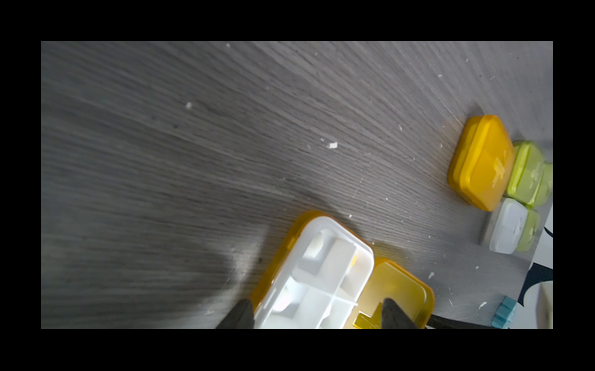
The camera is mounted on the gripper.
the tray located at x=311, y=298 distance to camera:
116 millimetres.
